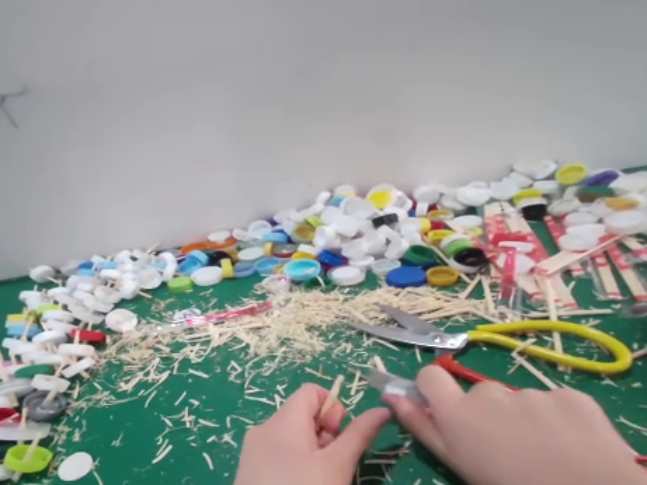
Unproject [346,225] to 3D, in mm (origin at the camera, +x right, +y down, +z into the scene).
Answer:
(24, -22, 532)

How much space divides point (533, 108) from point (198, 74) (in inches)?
16.78

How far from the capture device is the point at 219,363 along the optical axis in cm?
37.2

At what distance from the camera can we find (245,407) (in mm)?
315

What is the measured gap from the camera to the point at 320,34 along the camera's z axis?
0.639 metres

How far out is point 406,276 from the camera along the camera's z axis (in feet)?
1.539

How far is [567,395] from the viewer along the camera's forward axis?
0.221 m

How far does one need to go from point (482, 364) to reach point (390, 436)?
0.112 metres

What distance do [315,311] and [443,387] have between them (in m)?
0.200

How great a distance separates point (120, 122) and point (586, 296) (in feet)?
1.940

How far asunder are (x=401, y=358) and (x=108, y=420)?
0.254m

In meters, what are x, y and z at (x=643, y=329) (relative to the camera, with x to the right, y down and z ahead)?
(0.246, 0.093, 0.361)

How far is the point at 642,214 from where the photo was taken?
1.658 ft

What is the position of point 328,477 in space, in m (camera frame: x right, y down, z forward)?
(0.004, 0.158, 0.198)

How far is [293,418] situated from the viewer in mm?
224

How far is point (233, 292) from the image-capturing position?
49.3 centimetres

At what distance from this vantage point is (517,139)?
0.652 metres
